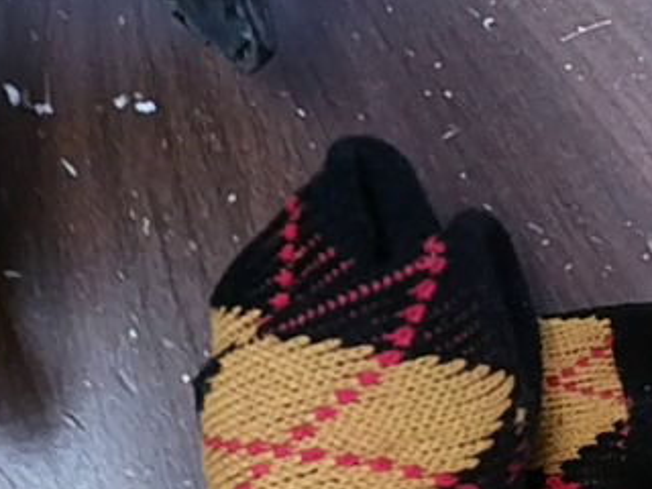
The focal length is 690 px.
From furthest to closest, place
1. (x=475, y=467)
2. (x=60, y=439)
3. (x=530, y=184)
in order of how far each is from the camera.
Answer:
(x=530, y=184) → (x=60, y=439) → (x=475, y=467)

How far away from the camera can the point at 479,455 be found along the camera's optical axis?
0.084 m

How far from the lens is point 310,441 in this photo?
0.082 m

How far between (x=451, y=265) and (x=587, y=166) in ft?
0.270

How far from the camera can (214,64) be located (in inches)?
6.60

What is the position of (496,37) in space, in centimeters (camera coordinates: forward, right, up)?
(17.0, 4.4, 5.3)

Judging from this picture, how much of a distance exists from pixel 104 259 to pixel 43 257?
1.5cm

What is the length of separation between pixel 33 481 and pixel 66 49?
0.110 meters

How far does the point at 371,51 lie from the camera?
6.62 inches

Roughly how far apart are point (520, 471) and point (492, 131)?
89 millimetres

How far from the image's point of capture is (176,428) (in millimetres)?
130

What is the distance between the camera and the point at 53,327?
0.139 meters

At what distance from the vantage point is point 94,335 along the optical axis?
0.138 meters

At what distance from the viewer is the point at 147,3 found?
17.8 centimetres

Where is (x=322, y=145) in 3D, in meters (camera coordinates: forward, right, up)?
(0.157, -0.001, 0.022)

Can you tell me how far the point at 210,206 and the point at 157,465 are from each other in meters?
0.057

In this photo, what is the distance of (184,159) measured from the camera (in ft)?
0.511

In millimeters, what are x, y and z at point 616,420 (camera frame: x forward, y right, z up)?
(105, 48, -30)

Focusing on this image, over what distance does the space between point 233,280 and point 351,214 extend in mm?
19

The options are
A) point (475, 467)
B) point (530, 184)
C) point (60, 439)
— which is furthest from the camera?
point (530, 184)

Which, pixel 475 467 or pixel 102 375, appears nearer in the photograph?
pixel 475 467

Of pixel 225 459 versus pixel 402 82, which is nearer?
pixel 225 459

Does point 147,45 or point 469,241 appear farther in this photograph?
point 147,45
